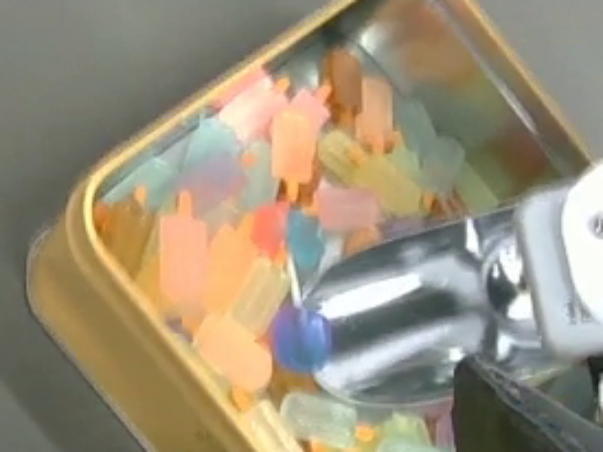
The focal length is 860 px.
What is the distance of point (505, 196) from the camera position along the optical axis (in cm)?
37.2

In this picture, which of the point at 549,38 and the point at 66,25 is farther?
the point at 549,38

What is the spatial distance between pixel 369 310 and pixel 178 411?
0.234ft

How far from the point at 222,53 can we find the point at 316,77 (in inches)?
1.47

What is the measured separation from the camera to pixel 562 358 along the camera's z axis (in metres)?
0.215

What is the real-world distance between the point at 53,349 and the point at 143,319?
4.9 centimetres

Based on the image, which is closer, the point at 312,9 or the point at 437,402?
the point at 437,402

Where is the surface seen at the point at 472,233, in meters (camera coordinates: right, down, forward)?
(0.051, 0.003, 0.265)

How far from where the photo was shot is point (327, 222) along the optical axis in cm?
31.2

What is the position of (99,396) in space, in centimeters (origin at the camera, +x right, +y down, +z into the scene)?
(-6.2, 5.2, 25.6)

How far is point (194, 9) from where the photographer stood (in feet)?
1.079

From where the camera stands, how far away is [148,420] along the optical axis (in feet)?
0.806

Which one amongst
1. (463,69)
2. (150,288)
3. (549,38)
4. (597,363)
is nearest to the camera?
(597,363)

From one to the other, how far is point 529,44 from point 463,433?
0.322 metres

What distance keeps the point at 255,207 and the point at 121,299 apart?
0.085m

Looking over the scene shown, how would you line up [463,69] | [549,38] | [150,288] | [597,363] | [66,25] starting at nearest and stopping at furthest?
[597,363]
[150,288]
[66,25]
[463,69]
[549,38]

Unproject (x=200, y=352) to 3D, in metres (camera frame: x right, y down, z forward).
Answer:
(-0.032, 0.040, 0.265)

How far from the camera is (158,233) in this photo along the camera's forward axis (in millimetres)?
273

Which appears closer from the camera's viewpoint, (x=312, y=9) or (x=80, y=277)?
(x=80, y=277)

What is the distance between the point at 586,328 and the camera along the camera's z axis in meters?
0.211

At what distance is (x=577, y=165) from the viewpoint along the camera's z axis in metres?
0.346

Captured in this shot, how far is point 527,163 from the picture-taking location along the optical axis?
14.09 inches

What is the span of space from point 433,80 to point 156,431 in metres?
0.189
